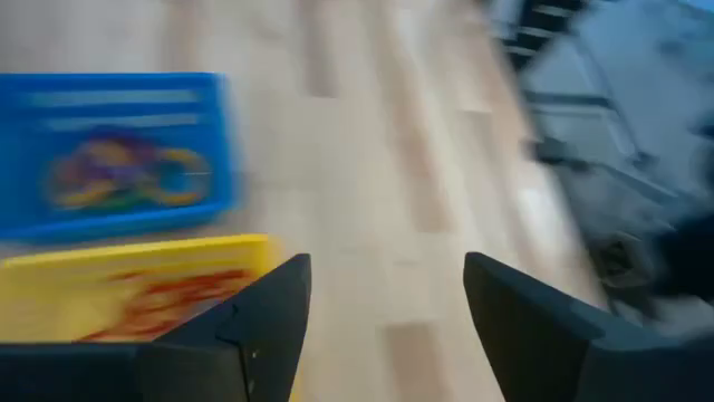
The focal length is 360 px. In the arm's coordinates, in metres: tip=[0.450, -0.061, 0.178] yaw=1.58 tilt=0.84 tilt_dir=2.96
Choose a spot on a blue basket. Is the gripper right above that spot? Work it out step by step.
Blue basket: pixel (56, 105)
Going straight down, the gripper lands at: (322, 339)
Offset right in the image ≈ -0.205 m
Offset up in the image ≈ 0.149 m
Image right, in the arm's axes = (cos(yaw), sin(yaw)) = (cos(1.58), sin(1.58)) = (-0.009, 1.000)
Image up, in the arm's axes = (-sin(yaw), cos(yaw)) = (-1.000, -0.009)
Move = offset right * image right + offset up * image up = -0.205 * (-0.009, 1.000) + 0.149 * (-1.000, -0.009) = (-0.147, -0.206) m
Target = tip + move = (0.450, -0.061) + (-0.147, -0.206) = (0.303, -0.267) m
Length of the move = sqrt((-0.147)^2 + (-0.206)^2) = 0.253 m
Lined up (within 0.02 m)? 0.253 >= 0.02, so no
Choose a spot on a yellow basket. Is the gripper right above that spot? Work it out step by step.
Yellow basket: pixel (107, 294)
Going straight down, the gripper lands at: (322, 339)
Offset right in the image ≈ -0.149 m
Offset up in the image ≈ 0.023 m
Image right, in the arm's axes = (cos(yaw), sin(yaw)) = (cos(1.58), sin(1.58)) = (-0.009, 1.000)
Image up, in the arm's axes = (-sin(yaw), cos(yaw)) = (-1.000, -0.009)
Move = offset right * image right + offset up * image up = -0.149 * (-0.009, 1.000) + 0.023 * (-1.000, -0.009) = (-0.022, -0.149) m
Target = tip + move = (0.450, -0.061) + (-0.022, -0.149) = (0.428, -0.210) m
Length of the move = sqrt((-0.022)^2 + (-0.149)^2) = 0.151 m
Lined up (within 0.02 m)? 0.151 >= 0.02, so no
